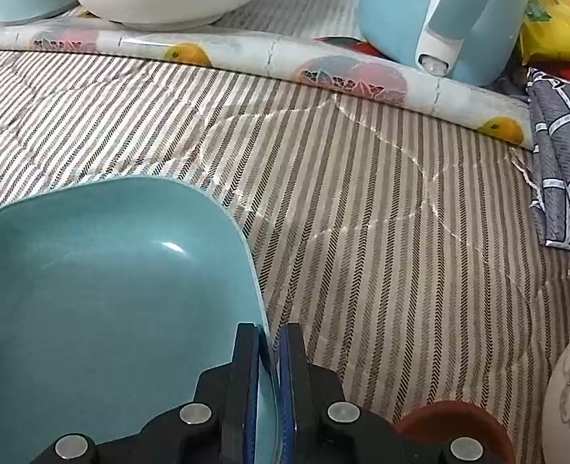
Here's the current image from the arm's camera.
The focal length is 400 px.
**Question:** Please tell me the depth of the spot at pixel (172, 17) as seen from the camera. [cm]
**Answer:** 26.6 cm

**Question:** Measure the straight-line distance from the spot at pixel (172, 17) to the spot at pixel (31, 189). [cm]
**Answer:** 16.6 cm

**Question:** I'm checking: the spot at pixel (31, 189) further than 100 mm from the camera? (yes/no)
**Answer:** Yes

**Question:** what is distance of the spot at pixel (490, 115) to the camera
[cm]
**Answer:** 25.9 cm

